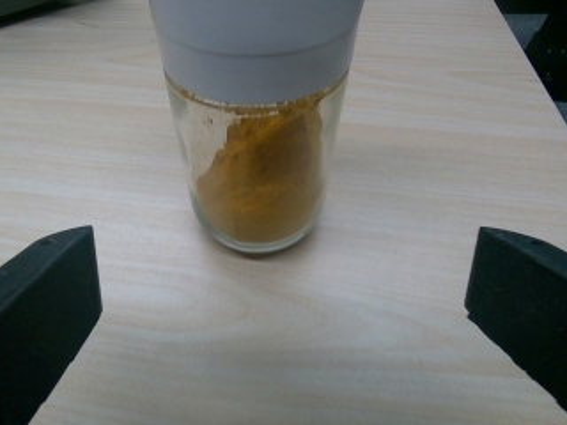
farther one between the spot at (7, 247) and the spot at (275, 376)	The spot at (7, 247)
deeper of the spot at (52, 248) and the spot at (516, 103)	The spot at (516, 103)
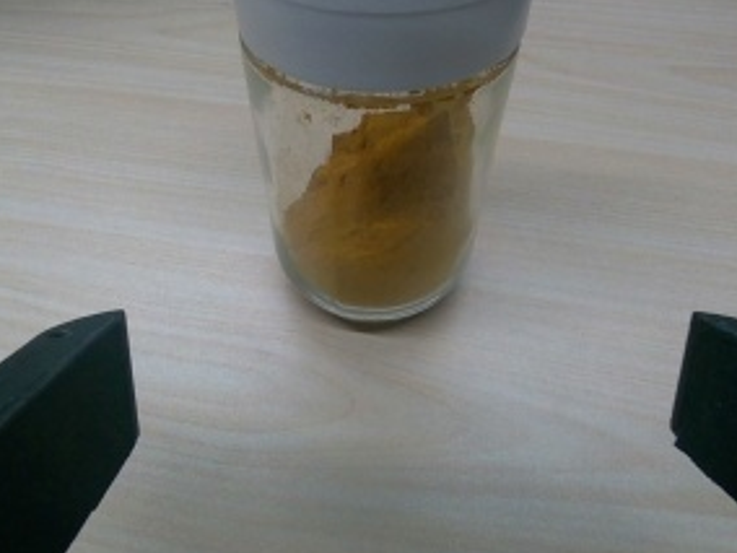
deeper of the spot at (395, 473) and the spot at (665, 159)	The spot at (665, 159)
